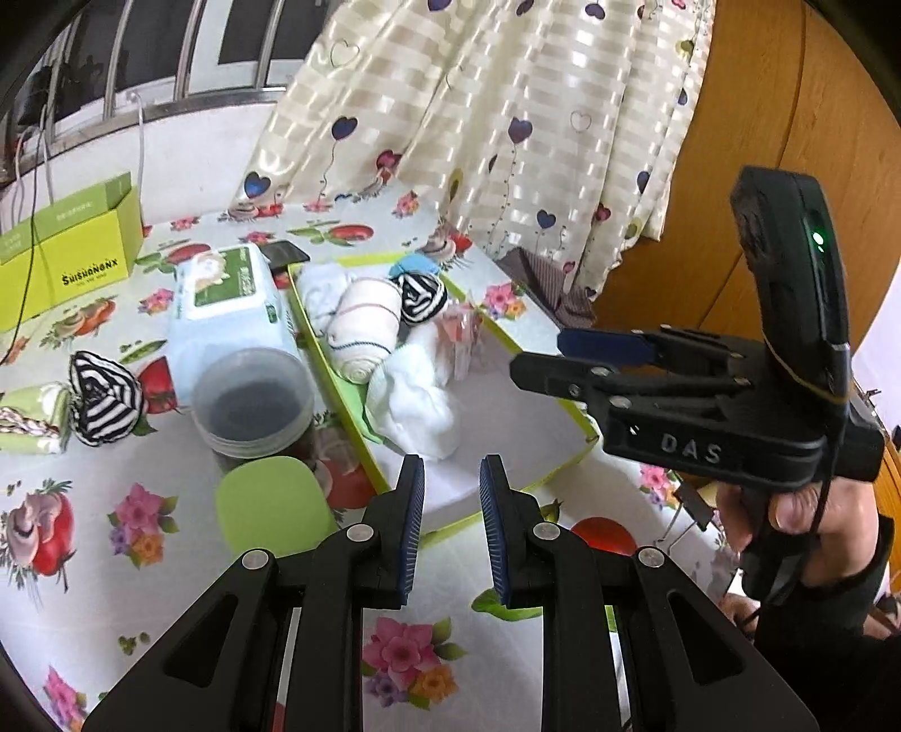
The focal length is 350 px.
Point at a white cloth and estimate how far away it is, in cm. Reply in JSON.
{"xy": [361, 337], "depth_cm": 21.8}
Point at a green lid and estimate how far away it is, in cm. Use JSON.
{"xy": [270, 501], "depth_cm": 12.2}
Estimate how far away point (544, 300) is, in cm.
66.7
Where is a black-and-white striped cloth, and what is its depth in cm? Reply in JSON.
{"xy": [423, 293], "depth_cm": 28.0}
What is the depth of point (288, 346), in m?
0.21
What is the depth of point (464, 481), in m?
0.22
